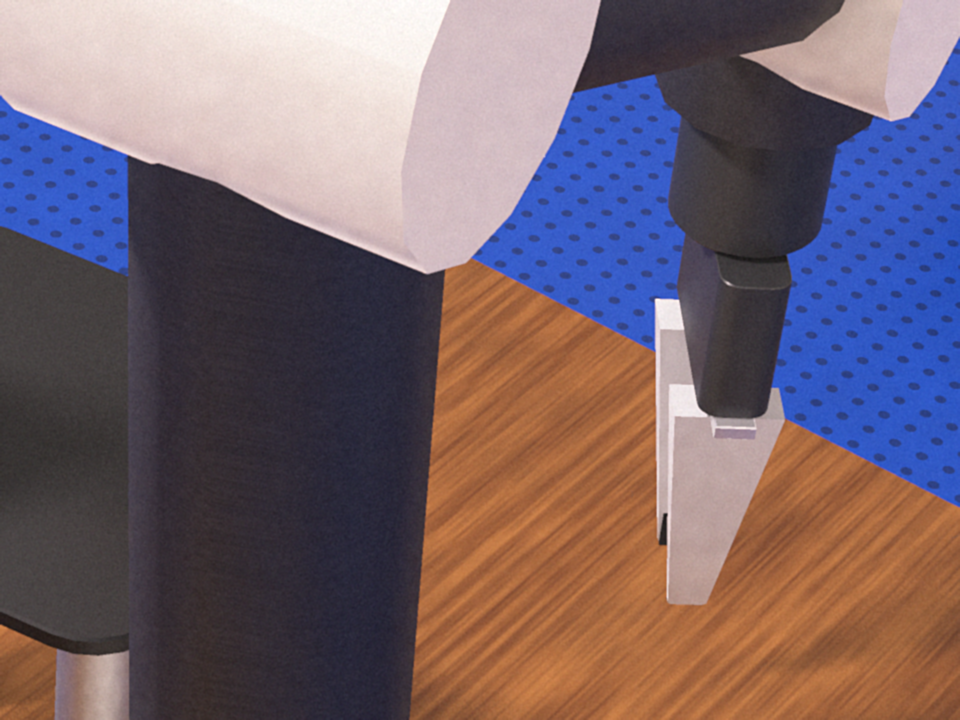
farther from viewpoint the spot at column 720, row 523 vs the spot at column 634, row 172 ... spot at column 634, row 172
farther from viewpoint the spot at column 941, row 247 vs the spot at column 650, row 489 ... spot at column 941, row 247
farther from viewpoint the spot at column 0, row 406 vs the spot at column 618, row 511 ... spot at column 618, row 511
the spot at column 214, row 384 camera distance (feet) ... 2.8
